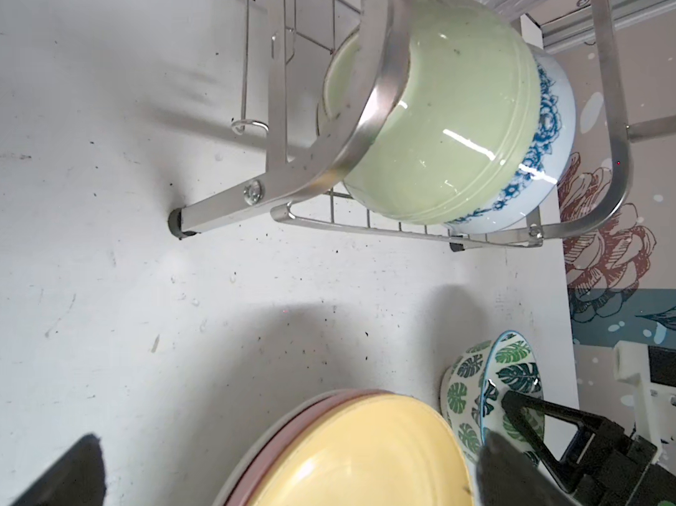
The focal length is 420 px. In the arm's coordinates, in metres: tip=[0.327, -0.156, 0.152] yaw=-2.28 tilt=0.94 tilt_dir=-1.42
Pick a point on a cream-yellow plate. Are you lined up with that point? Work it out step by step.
Cream-yellow plate: pixel (345, 500)
Spot straight below the gripper: (83, 376)
Gap right in the image ≈ 0.142 m
Gap up in the image ≈ -0.077 m
Image right, in the arm's axes = (cos(yaw), sin(yaw)) = (cos(-2.28), sin(-2.28)) = (-0.651, -0.759)
Image up, in the arm's axes = (-sin(yaw), cos(yaw)) = (0.759, -0.651)
Move = gap right × image right + gap up × image up = 0.142 × (-0.651, -0.759) + (-0.077) × (0.759, -0.651) = (-0.151, -0.058) m
Target = tip + move = (0.327, -0.156) + (-0.151, -0.058) = (0.176, -0.214) m
Distance to move = √((-0.151)² + (-0.058)²) = 0.162 m
Lined up (within 0.02 m)? 0.162 ≥ 0.02, so no
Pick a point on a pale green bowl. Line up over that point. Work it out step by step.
Pale green bowl: pixel (438, 120)
Spot straight below the gripper: (83, 376)
Gap right in the image ≈ 0.086 m
Gap up in the image ≈ 0.098 m
Image right, in the arm's axes = (cos(yaw), sin(yaw)) = (cos(-2.28), sin(-2.28)) = (-0.651, -0.759)
Image up, in the arm's axes = (-sin(yaw), cos(yaw)) = (0.759, -0.651)
Move = gap right × image right + gap up × image up = 0.086 × (-0.651, -0.759) + 0.098 × (0.759, -0.651) = (0.018, -0.129) m
Target = tip + move = (0.327, -0.156) + (0.018, -0.129) = (0.345, -0.285) m
Distance to move = √(0.018² + (-0.129)²) = 0.130 m
Lined up before the move (within 0.02 m)? 0.130 ≥ 0.02, so no
